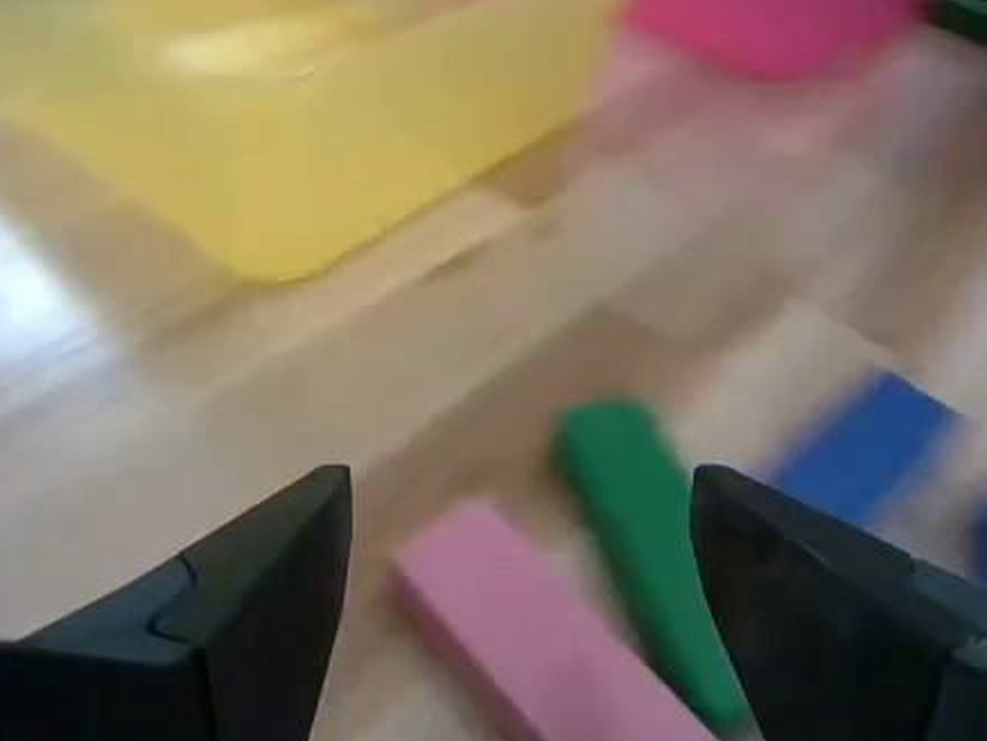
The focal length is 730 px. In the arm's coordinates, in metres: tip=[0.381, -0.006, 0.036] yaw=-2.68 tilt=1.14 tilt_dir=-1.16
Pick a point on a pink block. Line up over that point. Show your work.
Pink block: pixel (597, 719)
Where the gripper would land: (487, 645)
Gap right in the picture: about 0.020 m
Gap up in the picture: about -0.013 m
Picture right, in the arm's axes = (cos(yaw), sin(yaw)) = (cos(-2.68), sin(-2.68)) = (-0.895, -0.445)
Picture up, in the arm's axes = (-sin(yaw), cos(yaw)) = (0.445, -0.895)
Move = gap right * picture right + gap up * picture up = 0.020 * (-0.895, -0.445) + (-0.013) * (0.445, -0.895) = (-0.024, 0.003) m
New position = tip + move = (0.381, -0.006) + (-0.024, 0.003) = (0.357, -0.003) m
Distance to move = sqrt((-0.024)^2 + 0.003^2) = 0.024 m
Lined up to begin with (within 0.02 m)? 0.024 >= 0.02, so no
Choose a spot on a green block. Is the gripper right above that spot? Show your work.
Green block: pixel (622, 466)
Where the gripper would land: (487, 645)
Gap right in the picture: about 0.029 m
Gap up in the picture: about 0.039 m
Picture right, in the arm's axes = (cos(yaw), sin(yaw)) = (cos(-2.68), sin(-2.68)) = (-0.895, -0.445)
Picture up, in the arm's axes = (-sin(yaw), cos(yaw)) = (0.445, -0.895)
Move = gap right * picture right + gap up * picture up = 0.029 * (-0.895, -0.445) + 0.039 * (0.445, -0.895) = (-0.009, -0.048) m
New position = tip + move = (0.381, -0.006) + (-0.009, -0.048) = (0.372, -0.054) m
Distance to move = sqrt((-0.009)^2 + (-0.048)^2) = 0.049 m
Lined up (within 0.02 m)? 0.049 >= 0.02, so no
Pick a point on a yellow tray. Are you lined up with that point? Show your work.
Yellow tray: pixel (285, 98)
Where the gripper would land: (487, 645)
Gap right in the picture: about -0.054 m
Gap up in the picture: about 0.106 m
Picture right, in the arm's axes = (cos(yaw), sin(yaw)) = (cos(-2.68), sin(-2.68)) = (-0.895, -0.445)
Picture up, in the arm's axes = (-sin(yaw), cos(yaw)) = (0.445, -0.895)
Move = gap right * picture right + gap up * picture up = -0.054 * (-0.895, -0.445) + 0.106 * (0.445, -0.895) = (0.096, -0.071) m
New position = tip + move = (0.381, -0.006) + (0.096, -0.071) = (0.477, -0.077) m
Distance to move = sqrt(0.096^2 + (-0.071)^2) = 0.119 m
Lined up (within 0.02 m)? 0.119 >= 0.02, so no
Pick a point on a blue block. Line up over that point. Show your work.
Blue block: pixel (872, 439)
Where the gripper would land: (487, 645)
Gap right in the picture: about 0.092 m
Gap up in the picture: about 0.048 m
Picture right, in the arm's axes = (cos(yaw), sin(yaw)) = (cos(-2.68), sin(-2.68)) = (-0.895, -0.445)
Picture up, in the arm's axes = (-sin(yaw), cos(yaw)) = (0.445, -0.895)
Move = gap right * picture right + gap up * picture up = 0.092 * (-0.895, -0.445) + 0.048 * (0.445, -0.895) = (-0.061, -0.084) m
New position = tip + move = (0.381, -0.006) + (-0.061, -0.084) = (0.320, -0.090) m
Distance to move = sqrt((-0.061)^2 + (-0.084)^2) = 0.104 m
Lined up to begin with (within 0.02 m)? 0.104 >= 0.02, so no
